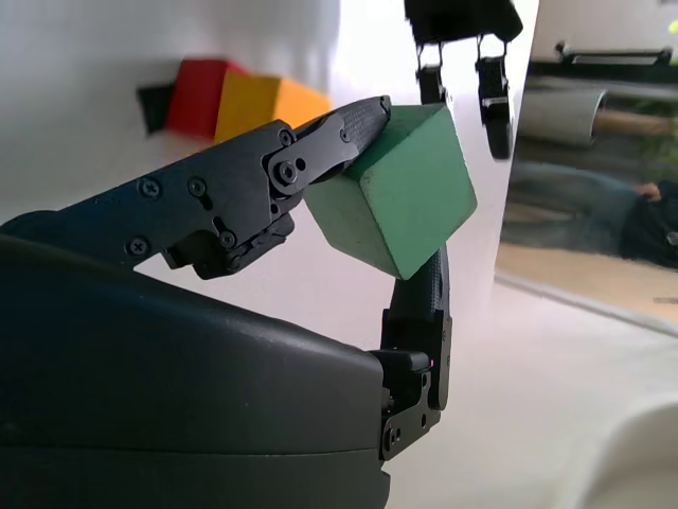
Operator: How much distance separates the camera from the point at (129, 105)?
Robot: About 24.7 cm
Operator: What is the true 3D distance from the point at (56, 147) to the point at (89, 44)?
Robot: About 5.9 cm
Operator: So how far away from us is the point at (89, 44) in this picture?
Robot: About 22.3 cm
Operator: What is the true 3D distance from the point at (216, 32) to the point at (152, 140)?
Robot: About 8.4 cm
Operator: how far between the point at (452, 473) and the point at (212, 47)
Robot: About 78.8 cm
